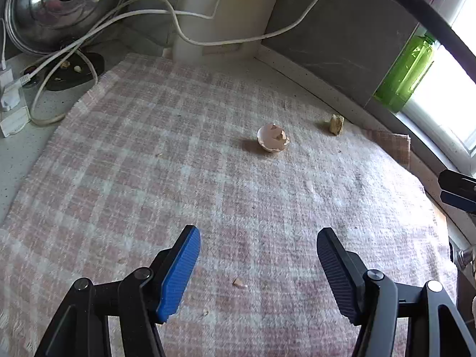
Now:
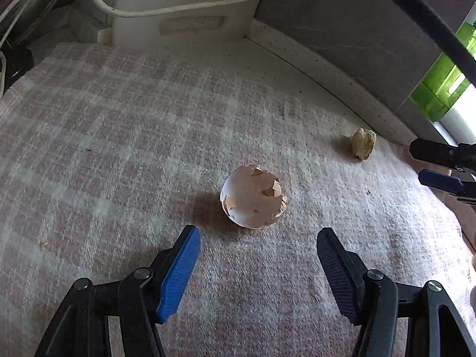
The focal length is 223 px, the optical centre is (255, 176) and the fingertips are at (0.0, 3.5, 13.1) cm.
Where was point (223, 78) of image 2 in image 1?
[247, 85]
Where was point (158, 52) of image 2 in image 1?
[203, 67]
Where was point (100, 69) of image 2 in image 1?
[169, 74]
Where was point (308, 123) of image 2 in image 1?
[300, 112]
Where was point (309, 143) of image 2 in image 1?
[300, 123]
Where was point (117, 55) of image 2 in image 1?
[179, 66]
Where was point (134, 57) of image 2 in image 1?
[191, 69]
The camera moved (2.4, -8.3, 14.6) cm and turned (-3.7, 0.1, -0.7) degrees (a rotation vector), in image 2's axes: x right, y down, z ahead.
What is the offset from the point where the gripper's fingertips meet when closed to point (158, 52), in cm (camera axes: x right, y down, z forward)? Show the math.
Same point in image 1: (203, 67)
Lens distortion: too large to triangulate
Depth by eye ≈ 23.2 cm
Right of the camera ≈ -12.4 cm
Down from the camera ≈ -15.8 cm
Offset = (right, down, depth) - fingertips = (-12.4, -15.8, 23.2) - (0.0, 3.5, 13.1) = (-12.4, -19.3, 10.1) cm
Between the fingers? no
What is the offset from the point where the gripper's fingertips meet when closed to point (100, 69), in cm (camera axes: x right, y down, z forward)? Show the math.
Same point in image 1: (169, 74)
Lens distortion: too large to triangulate
Depth by eye ≈ 18.3 cm
Right of the camera ≈ -17.4 cm
Down from the camera ≈ -12.1 cm
Offset = (right, down, depth) - fingertips = (-17.4, -12.1, 18.3) - (0.0, 3.5, 13.1) = (-17.4, -15.6, 5.2) cm
Between the fingers? no
